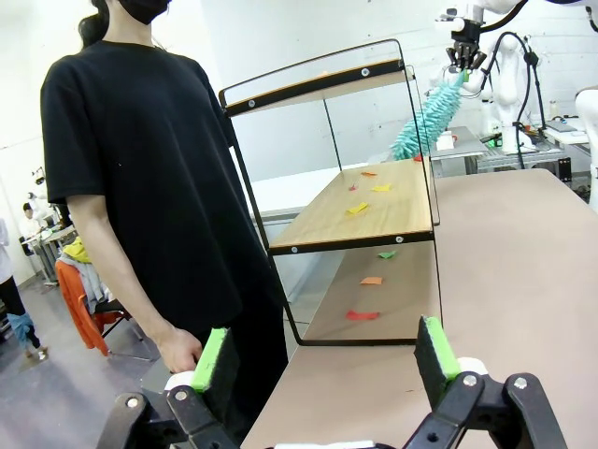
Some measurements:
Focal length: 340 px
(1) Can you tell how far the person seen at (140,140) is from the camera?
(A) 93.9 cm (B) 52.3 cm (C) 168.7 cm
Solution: B
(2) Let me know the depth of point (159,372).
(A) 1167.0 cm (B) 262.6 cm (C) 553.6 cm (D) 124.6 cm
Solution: D
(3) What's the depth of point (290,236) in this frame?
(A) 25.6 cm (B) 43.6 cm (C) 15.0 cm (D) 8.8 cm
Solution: B
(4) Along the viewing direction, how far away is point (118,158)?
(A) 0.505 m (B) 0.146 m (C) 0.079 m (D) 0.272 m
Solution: A
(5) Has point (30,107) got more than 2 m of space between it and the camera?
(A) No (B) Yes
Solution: B
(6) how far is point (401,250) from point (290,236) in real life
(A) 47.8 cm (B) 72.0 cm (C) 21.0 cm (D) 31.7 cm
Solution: D
